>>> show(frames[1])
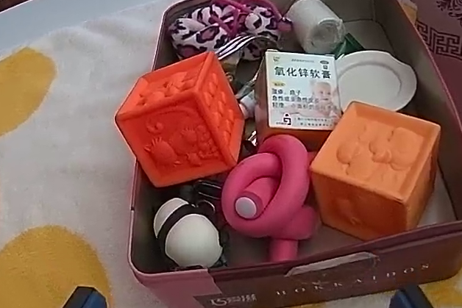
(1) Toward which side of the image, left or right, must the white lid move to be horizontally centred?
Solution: Left
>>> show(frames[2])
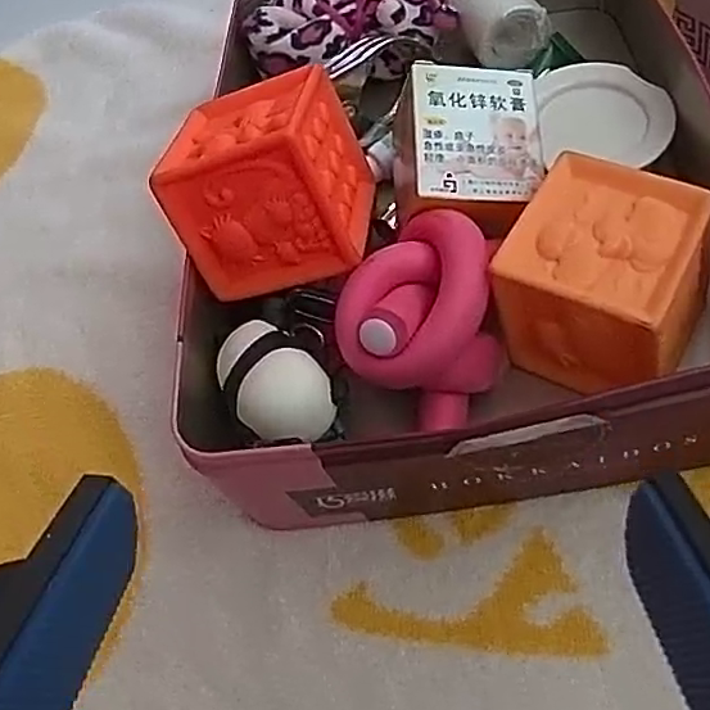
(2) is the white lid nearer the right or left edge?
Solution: Right
